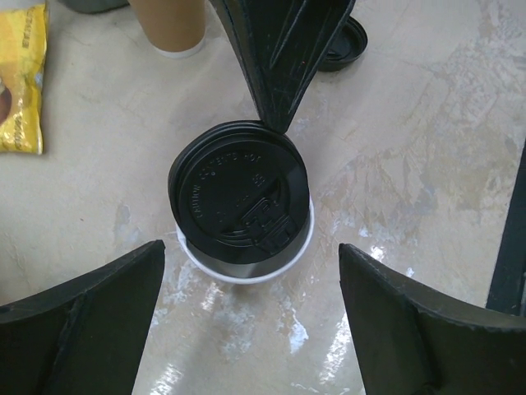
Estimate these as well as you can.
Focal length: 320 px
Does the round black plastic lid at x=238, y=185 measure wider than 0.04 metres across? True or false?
True.
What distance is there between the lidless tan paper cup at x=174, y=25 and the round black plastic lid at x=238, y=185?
I'd say 0.224 metres.
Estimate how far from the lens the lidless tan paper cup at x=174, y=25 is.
That's 0.319 metres.
